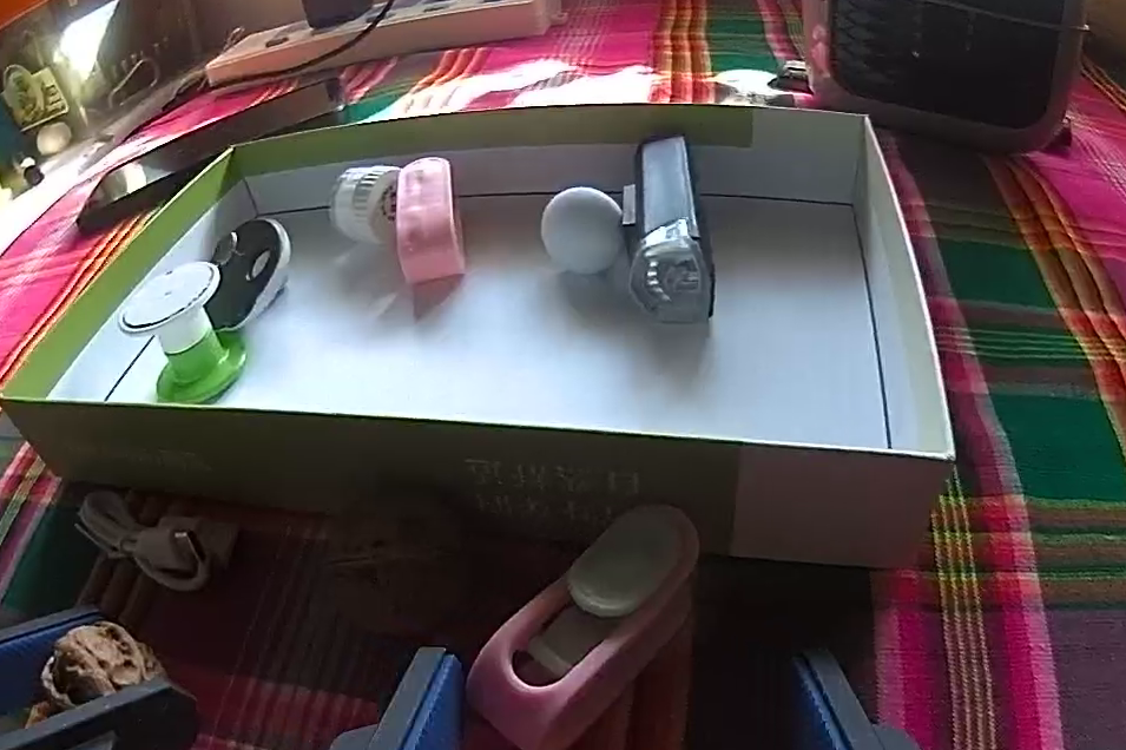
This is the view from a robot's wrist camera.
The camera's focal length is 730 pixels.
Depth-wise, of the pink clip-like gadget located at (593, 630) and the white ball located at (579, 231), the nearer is the pink clip-like gadget.
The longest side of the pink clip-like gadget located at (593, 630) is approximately 5 centimeters.
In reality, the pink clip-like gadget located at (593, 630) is 2 centimeters wide.
